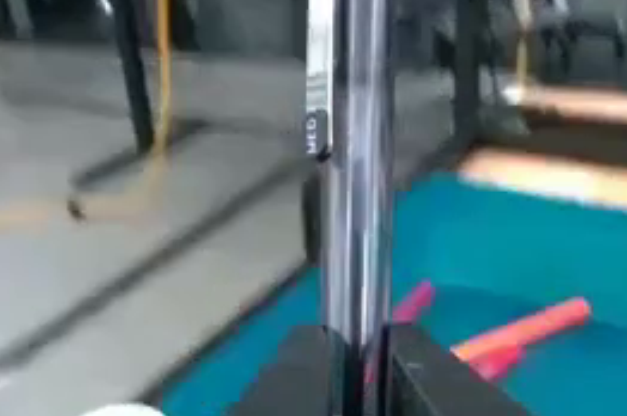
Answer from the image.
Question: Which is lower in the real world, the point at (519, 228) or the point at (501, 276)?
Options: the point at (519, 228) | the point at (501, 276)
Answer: the point at (501, 276)

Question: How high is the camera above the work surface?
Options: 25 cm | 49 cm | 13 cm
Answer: 25 cm

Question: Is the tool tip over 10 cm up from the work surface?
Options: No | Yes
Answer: Yes

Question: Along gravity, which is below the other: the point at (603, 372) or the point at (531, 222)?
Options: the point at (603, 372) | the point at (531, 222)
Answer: the point at (603, 372)

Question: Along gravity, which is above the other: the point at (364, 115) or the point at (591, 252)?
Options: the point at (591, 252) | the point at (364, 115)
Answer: the point at (364, 115)

